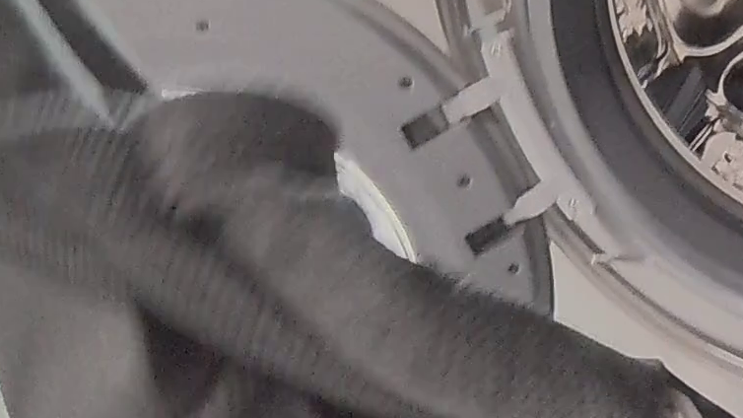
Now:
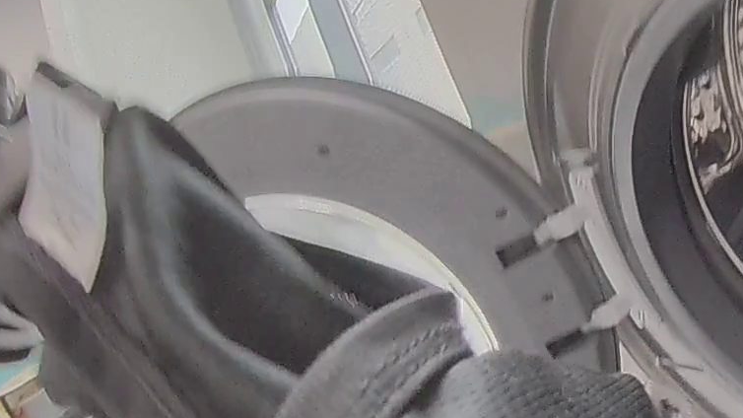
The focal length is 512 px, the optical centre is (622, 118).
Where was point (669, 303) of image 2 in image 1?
[602, 181]
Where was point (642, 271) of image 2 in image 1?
[570, 146]
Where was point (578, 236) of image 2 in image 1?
[495, 112]
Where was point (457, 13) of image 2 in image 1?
out of view
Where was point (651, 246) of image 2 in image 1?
[578, 113]
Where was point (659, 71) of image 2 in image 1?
out of view
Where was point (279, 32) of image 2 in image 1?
hidden
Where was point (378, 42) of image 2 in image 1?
hidden
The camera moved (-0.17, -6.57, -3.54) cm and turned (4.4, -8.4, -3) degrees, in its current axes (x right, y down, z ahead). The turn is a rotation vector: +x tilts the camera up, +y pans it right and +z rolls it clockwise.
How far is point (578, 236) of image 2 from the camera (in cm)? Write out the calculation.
In image 1: (495, 112)
Lens distortion: small
With the camera's turn undone = (495, 112) rotated by (-4.4, 8.4, 3) degrees = (572, 147)
Shift in y = 147 - 236 = -89 px
Pixels from centre = 147 - 118 = 29 px
Depth = (focal length * move down - pixels from centre * move ahead) / shift = (512 * (-6.57) - 29 * (-3.54)) / (-89) = (-3363.84 - (-102.66)) / (-89) = -3261.18 / (-89) = 36.6 cm
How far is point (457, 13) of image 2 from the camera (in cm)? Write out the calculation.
In image 1: out of view, so can't triangulate
Depth by eye ~ 37.0 cm
